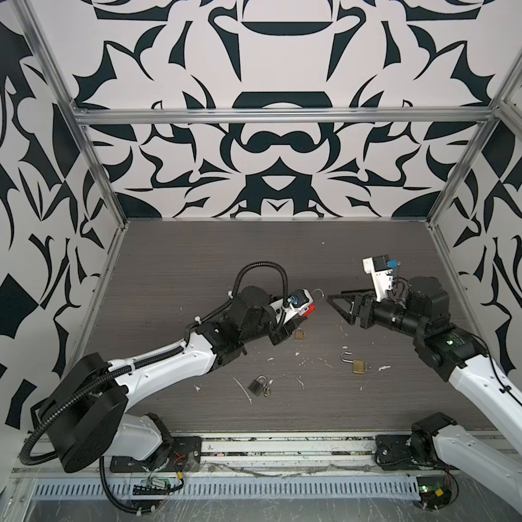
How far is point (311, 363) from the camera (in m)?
0.899
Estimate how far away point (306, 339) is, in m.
0.947
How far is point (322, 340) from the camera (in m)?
0.943
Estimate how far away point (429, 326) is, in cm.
57.8
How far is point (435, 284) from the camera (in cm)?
58.6
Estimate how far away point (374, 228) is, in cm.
126.4
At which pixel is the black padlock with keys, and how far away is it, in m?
(259, 386), 0.850 m
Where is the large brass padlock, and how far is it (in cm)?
(358, 366), 88.2 cm
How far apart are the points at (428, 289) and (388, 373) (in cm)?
40.5
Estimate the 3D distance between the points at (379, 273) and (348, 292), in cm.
10.8
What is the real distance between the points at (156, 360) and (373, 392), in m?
0.607
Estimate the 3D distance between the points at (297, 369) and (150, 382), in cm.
50.3
